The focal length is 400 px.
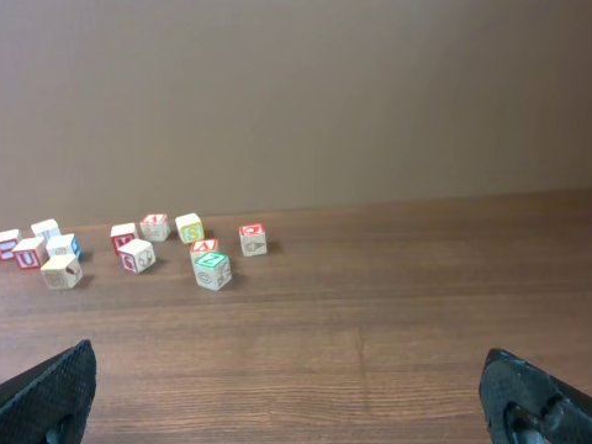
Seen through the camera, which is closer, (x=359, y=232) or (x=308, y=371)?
(x=308, y=371)

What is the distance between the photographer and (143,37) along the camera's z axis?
1.710ft

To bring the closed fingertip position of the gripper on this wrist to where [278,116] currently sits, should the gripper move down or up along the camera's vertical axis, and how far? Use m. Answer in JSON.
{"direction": "up", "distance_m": 0.186}

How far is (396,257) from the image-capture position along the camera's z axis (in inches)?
19.08

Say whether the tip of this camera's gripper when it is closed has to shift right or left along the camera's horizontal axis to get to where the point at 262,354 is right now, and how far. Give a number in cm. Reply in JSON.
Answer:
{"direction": "left", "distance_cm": 2.8}

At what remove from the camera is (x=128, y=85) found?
0.549m

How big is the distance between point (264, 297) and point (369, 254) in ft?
0.480

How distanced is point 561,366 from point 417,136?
36.5cm

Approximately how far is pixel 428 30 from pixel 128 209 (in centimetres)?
51.2

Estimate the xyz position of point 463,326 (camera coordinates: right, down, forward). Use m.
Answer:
(0.153, 0.096, 0.369)

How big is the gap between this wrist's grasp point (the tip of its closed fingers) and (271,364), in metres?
0.262

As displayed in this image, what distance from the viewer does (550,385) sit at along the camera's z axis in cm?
7.3

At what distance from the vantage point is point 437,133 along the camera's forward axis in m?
0.590

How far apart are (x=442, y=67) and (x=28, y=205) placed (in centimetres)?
66.1

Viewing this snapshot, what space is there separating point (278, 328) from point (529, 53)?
0.494 meters

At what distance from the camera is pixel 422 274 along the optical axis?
17.67 inches

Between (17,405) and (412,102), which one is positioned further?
(412,102)

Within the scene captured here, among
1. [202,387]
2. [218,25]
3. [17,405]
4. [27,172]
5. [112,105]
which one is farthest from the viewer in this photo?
[27,172]

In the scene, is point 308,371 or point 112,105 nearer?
point 308,371

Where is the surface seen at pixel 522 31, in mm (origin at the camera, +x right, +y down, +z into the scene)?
(299, -251, 528)

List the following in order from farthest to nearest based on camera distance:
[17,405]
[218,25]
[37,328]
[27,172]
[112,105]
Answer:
[27,172] > [112,105] > [218,25] > [37,328] > [17,405]

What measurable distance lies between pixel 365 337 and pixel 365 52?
376mm

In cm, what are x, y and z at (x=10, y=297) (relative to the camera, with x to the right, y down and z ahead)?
(-33.3, 8.8, 45.6)

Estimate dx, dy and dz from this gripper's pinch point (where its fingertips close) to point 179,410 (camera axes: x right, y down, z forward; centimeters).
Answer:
(-8.7, 11.0, 20.9)

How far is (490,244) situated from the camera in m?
0.495

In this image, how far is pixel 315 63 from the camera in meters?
0.542

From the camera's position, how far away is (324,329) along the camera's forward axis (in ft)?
1.234
